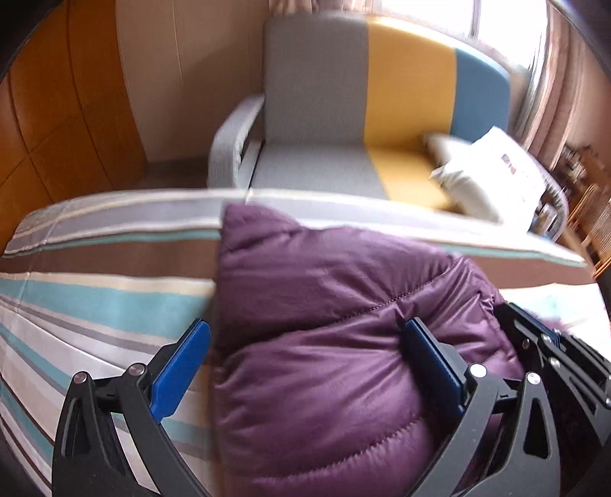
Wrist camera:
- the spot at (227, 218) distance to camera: 158 millimetres
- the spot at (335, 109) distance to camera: 731 millimetres
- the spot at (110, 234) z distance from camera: 237 millimetres
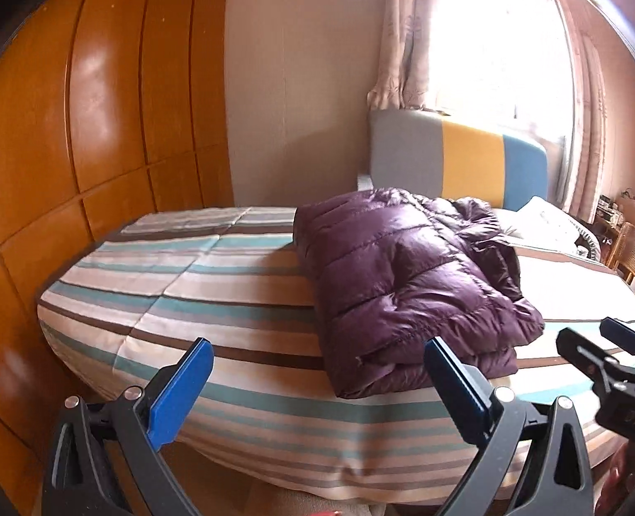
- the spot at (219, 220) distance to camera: 641 millimetres
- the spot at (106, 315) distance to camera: 311 millimetres
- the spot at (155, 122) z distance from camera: 913 millimetres
